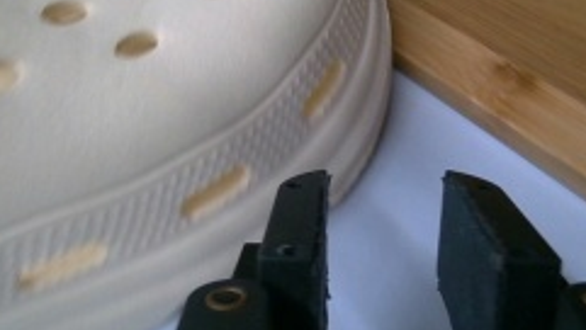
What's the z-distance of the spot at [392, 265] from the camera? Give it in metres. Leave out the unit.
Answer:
0.140
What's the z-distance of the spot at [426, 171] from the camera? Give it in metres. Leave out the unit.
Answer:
0.153
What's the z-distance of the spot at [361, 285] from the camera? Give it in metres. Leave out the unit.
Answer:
0.140
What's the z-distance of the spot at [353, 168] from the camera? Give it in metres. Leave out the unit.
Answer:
0.152
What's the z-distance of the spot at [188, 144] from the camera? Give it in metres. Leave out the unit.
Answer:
0.118
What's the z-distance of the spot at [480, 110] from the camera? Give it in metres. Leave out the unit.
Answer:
0.153
